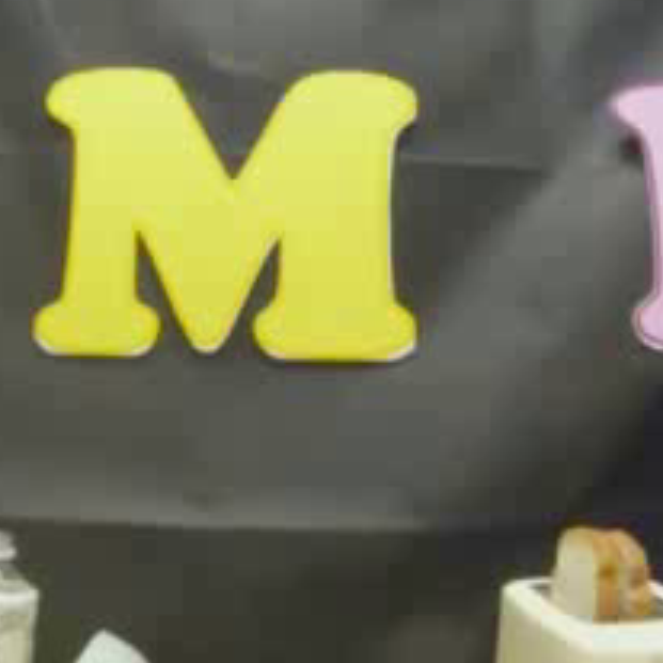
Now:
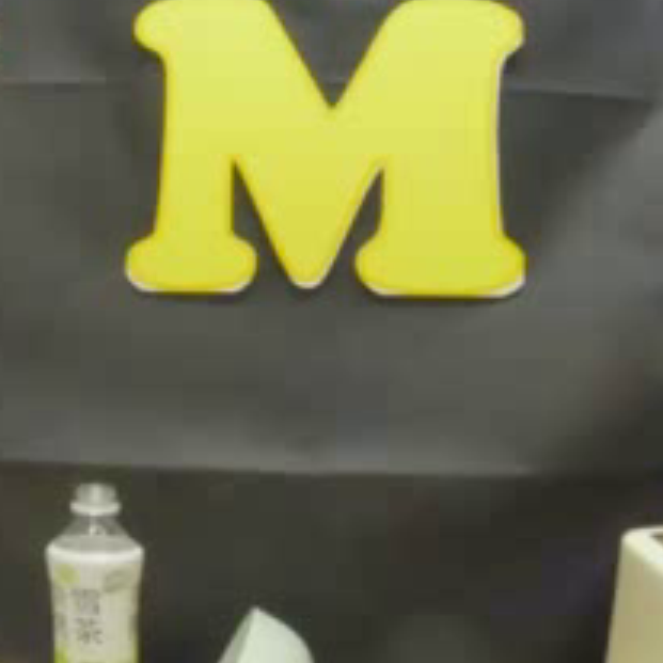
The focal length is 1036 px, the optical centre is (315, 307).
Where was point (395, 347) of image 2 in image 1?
[290, 407]
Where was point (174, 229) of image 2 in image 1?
[81, 293]
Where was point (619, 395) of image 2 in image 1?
[510, 453]
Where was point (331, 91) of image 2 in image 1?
[232, 163]
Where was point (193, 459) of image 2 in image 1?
[96, 512]
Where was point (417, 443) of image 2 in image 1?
[309, 499]
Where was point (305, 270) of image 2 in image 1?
[205, 334]
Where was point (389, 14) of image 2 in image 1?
[289, 89]
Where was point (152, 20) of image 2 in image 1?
[64, 94]
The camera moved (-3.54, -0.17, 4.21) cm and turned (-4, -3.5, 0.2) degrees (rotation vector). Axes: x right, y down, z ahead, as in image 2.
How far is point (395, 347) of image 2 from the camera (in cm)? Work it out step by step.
Same point in image 1: (290, 407)
Lens distortion: too large to triangulate
Depth ≈ 84.6 cm
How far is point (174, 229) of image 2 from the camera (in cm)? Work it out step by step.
Same point in image 1: (81, 293)
Lens distortion: too large to triangulate
Depth ≈ 84.9 cm
